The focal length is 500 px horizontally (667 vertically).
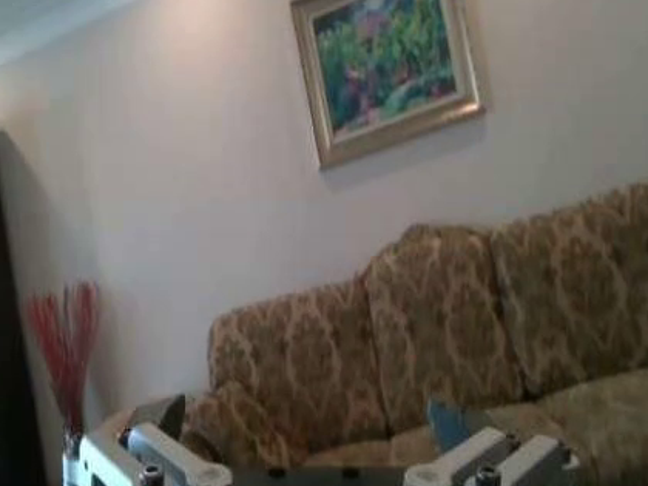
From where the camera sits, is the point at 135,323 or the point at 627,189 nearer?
the point at 627,189

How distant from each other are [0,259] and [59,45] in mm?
968

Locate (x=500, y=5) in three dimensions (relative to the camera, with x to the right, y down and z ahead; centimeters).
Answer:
(81.2, -82.8, 241.6)

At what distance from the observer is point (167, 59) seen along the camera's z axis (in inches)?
103.63

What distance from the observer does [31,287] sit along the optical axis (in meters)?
2.706

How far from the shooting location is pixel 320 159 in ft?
8.167

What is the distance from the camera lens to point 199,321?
2567 millimetres

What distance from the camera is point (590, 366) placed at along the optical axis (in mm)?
1958

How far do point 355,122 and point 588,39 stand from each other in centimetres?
106.2

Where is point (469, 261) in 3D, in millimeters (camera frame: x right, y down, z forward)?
(602, 59, 2166)

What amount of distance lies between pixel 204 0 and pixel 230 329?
1324 mm

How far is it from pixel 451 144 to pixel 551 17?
605 millimetres

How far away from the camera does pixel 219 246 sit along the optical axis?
256.4 cm

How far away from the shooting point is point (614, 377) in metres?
1.935

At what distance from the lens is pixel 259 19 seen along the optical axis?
8.419ft

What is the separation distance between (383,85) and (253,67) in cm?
66.1

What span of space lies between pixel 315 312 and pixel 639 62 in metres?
1.635

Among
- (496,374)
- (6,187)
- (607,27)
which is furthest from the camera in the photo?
(6,187)

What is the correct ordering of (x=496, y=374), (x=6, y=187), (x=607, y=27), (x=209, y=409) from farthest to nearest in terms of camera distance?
(x=6, y=187) → (x=607, y=27) → (x=496, y=374) → (x=209, y=409)

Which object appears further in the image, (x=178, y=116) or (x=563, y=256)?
(x=178, y=116)

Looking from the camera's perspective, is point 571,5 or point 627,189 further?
point 571,5

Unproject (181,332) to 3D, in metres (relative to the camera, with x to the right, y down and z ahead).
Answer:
(-0.755, 0.353, 2.579)

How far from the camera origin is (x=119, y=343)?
2626mm
